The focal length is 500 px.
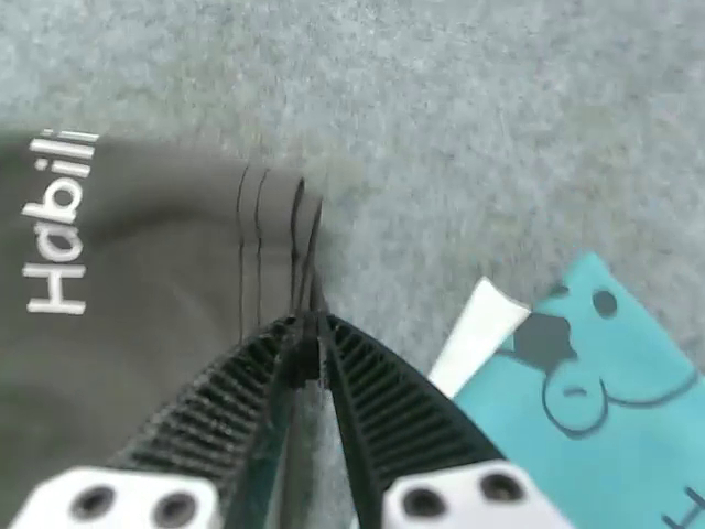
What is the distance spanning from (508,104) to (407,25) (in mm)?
53

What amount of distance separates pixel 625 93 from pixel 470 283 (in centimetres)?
10.9

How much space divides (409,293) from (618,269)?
9.3 centimetres

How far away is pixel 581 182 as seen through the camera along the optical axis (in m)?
0.215

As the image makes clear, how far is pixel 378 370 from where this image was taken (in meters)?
0.109

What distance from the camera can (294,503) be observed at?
19.2 centimetres

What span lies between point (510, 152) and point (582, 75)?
0.047 m

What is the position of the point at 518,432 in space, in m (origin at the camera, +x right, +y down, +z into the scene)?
(0.058, 0.062, 0.184)

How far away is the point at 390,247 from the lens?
205 mm

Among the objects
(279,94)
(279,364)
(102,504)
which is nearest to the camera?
(102,504)

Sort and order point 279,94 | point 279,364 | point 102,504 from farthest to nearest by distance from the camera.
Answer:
point 279,94
point 279,364
point 102,504

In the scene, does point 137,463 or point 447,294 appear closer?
point 137,463

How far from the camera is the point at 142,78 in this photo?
191mm

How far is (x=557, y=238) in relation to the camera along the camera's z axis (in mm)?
214

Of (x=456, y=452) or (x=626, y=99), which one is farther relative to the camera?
(x=626, y=99)

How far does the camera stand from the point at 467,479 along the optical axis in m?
0.079

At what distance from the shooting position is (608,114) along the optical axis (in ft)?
0.714

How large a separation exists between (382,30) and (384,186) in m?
0.064

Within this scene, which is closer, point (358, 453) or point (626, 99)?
point (358, 453)

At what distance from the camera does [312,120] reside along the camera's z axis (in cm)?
20.1

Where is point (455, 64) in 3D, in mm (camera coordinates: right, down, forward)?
(39, -84, 209)

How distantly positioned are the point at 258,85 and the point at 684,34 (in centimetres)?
19.0

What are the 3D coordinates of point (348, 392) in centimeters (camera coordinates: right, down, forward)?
(-0.3, 2.7, 10.4)
